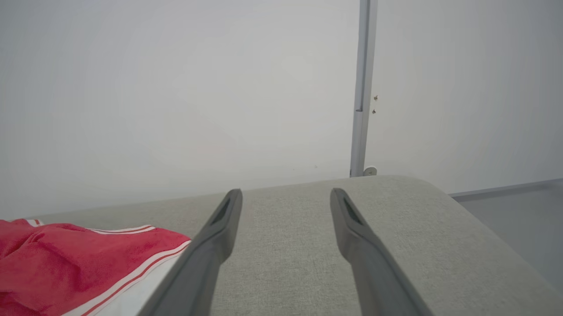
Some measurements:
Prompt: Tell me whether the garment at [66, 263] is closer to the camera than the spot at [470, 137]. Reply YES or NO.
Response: YES.

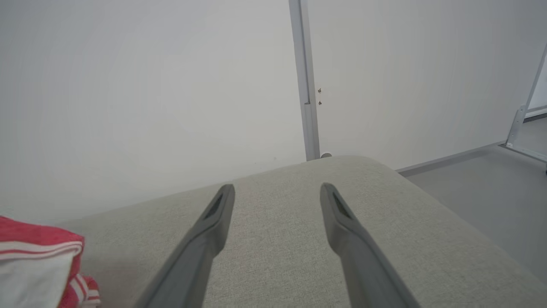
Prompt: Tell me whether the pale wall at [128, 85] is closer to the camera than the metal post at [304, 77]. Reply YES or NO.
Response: YES.

